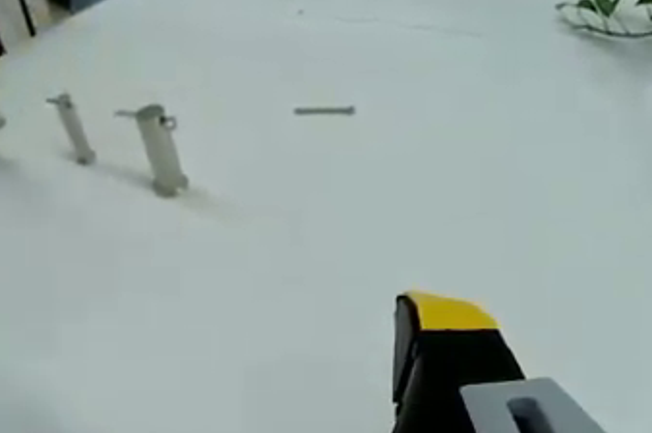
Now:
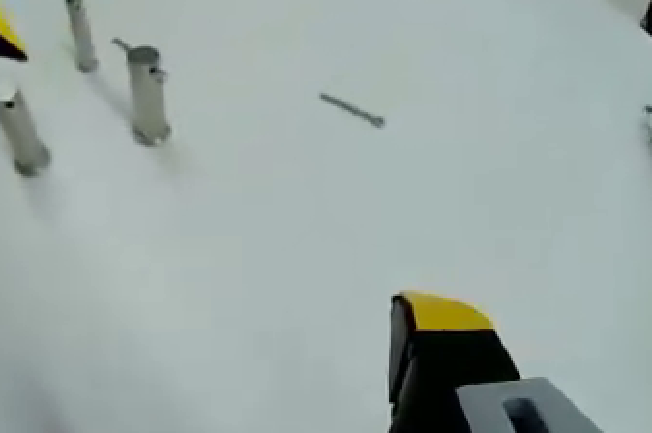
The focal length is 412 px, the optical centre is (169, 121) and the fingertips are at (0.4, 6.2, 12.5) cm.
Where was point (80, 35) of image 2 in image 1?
[74, 132]
